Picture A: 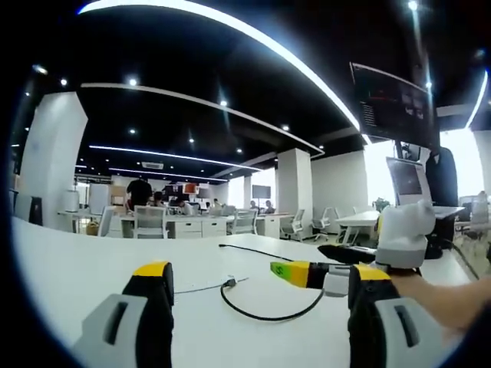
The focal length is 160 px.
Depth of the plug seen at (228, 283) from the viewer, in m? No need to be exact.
Approx. 0.3 m
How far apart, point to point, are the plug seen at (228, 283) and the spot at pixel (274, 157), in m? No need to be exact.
Approx. 5.9 m
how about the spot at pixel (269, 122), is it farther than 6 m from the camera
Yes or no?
No
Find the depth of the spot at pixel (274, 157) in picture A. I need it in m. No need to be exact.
Approx. 6.0 m
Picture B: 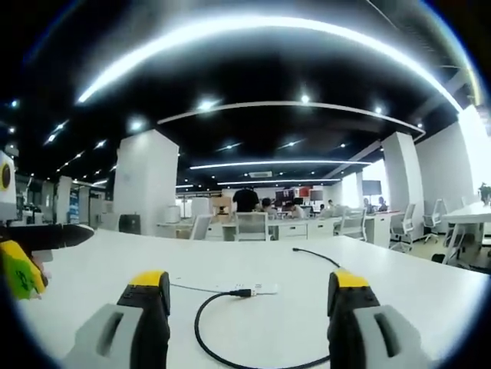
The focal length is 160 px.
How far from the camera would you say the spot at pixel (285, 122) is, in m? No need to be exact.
Approx. 3.4 m
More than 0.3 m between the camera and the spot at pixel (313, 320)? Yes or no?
No
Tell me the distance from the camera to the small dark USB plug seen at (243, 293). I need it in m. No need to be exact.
Approx. 0.3 m
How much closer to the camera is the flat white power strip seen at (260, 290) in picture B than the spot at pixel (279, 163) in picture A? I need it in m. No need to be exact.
4.7 m
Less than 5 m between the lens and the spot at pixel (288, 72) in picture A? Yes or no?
Yes
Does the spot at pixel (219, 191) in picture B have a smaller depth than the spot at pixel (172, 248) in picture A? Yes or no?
No
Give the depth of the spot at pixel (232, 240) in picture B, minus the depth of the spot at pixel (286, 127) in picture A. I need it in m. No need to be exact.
-1.4 m
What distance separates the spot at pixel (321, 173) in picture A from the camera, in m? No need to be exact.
Approx. 5.6 m
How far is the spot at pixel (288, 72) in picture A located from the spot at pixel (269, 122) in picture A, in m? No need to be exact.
Approx. 1.7 m
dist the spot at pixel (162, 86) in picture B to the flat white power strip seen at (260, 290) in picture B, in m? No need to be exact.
Approx. 3.1 m
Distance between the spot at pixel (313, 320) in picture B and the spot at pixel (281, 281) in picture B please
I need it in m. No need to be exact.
Approx. 0.2 m
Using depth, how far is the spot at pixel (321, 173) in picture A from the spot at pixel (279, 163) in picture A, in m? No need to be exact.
Approx. 1.7 m
